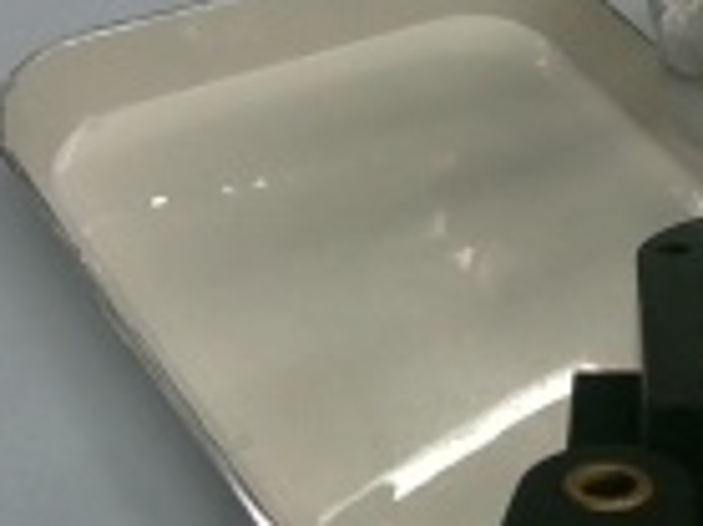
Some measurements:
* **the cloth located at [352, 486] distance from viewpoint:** Not in frame.
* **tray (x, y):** [300, 199]
